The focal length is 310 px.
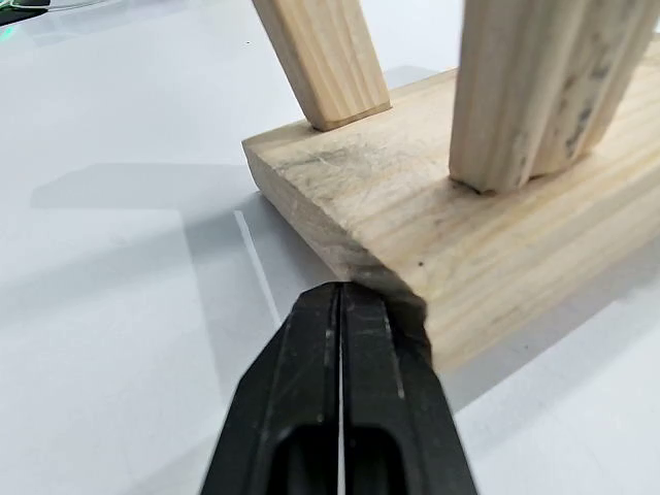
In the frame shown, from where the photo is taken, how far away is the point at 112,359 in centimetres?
11.2

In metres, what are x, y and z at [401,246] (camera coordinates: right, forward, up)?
(0.016, 0.075, 0.005)

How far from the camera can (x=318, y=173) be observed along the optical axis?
0.107 meters

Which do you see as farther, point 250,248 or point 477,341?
point 250,248

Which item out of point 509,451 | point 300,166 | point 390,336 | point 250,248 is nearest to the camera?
point 390,336

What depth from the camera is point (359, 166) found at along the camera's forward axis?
0.106 metres

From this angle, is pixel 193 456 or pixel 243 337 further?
pixel 243 337

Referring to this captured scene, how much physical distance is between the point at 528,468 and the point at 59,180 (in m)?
0.252

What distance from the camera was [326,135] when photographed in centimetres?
13.0

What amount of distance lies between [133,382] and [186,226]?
74 millimetres

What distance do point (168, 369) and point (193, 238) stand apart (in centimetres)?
6.3

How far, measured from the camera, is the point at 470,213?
7.9cm

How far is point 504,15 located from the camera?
0.068 m

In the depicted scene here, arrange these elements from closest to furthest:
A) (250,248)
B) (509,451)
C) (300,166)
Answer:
(509,451) < (300,166) < (250,248)

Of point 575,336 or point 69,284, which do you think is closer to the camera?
point 575,336

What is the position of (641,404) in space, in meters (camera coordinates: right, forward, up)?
(0.093, 0.094, -0.041)

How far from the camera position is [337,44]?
0.119m

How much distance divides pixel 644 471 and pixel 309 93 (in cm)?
16.4

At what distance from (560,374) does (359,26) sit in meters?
0.143

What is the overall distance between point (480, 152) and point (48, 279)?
17.4cm

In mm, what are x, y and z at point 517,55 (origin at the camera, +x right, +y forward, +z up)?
(40, 69, 48)

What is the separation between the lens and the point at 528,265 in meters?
0.075

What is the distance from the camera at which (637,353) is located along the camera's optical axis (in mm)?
102
